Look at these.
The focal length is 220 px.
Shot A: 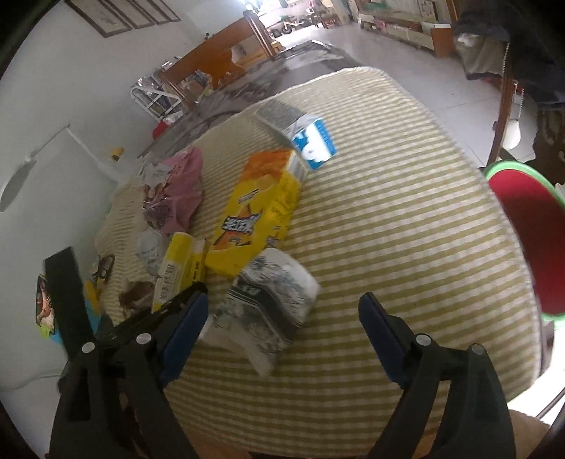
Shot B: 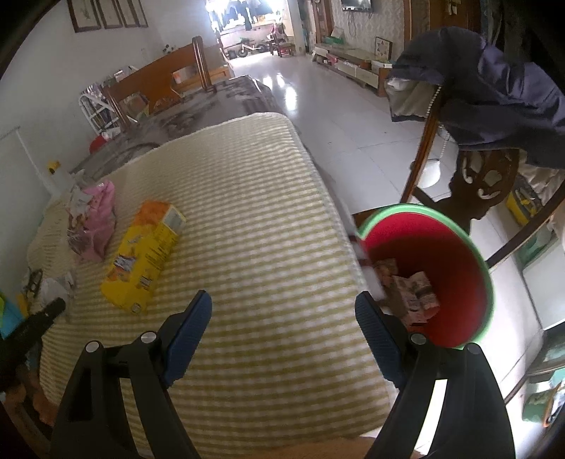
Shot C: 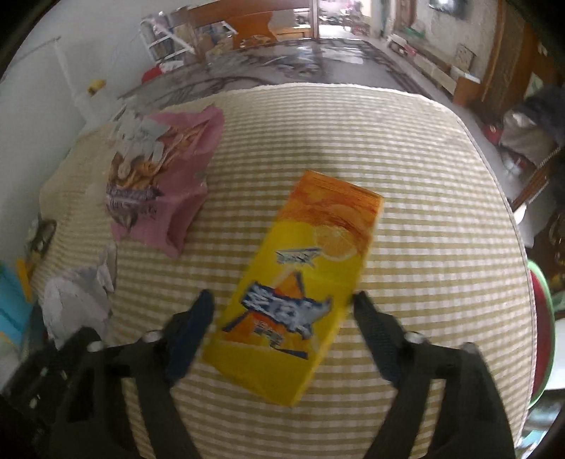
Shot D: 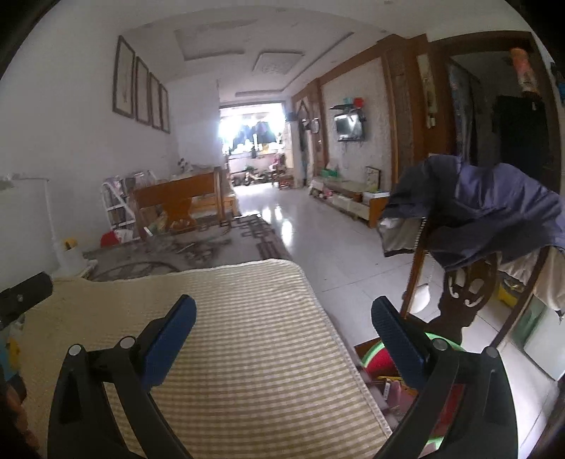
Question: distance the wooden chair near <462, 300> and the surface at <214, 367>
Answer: ~0.600 meters

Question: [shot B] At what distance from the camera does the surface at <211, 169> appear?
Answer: ~0.300 meters

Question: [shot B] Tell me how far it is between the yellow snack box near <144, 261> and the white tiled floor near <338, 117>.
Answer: ~1.993 meters

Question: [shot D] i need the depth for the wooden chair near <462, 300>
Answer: ~0.418 meters

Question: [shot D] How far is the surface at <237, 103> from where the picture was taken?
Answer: ~4.469 meters

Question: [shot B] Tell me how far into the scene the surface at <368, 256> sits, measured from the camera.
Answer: ~0.201 meters

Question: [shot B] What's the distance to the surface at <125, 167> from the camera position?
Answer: ~0.383 meters

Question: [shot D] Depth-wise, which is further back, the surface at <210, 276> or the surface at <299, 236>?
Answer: the surface at <299, 236>

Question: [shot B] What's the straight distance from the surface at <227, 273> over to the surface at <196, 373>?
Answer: ~0.103 meters

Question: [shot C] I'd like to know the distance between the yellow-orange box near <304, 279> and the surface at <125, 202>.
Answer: ~0.136 meters

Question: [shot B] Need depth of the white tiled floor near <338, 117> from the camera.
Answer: ~1.709 meters

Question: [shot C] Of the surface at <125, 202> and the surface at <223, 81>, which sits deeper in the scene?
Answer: the surface at <223, 81>

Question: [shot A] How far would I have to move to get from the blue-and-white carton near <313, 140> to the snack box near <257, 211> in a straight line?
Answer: ~0.088 meters

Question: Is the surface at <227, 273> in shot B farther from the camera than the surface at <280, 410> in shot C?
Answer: yes

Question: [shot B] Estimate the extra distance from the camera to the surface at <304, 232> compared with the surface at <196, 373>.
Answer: ~0.060 meters

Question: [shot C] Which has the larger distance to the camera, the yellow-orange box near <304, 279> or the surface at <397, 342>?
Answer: the yellow-orange box near <304, 279>

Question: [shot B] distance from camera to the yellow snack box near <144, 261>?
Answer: ~0.194 meters

